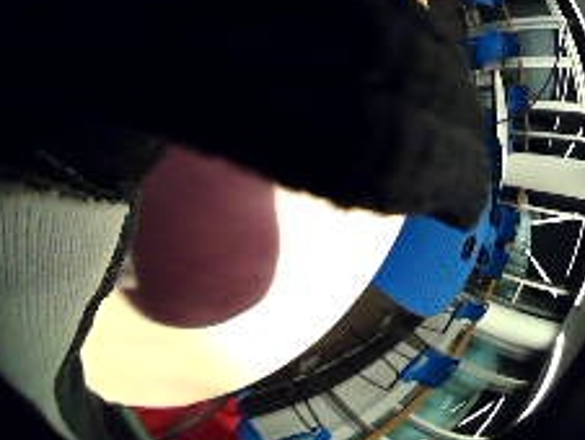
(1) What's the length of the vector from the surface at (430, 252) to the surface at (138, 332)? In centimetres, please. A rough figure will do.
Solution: Roughly 62 centimetres
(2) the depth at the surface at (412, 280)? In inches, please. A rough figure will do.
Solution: Roughly 19 inches
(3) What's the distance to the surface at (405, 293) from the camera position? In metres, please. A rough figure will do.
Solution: Roughly 0.50 metres
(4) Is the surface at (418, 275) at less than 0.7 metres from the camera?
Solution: Yes
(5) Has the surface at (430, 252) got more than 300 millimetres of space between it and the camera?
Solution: Yes
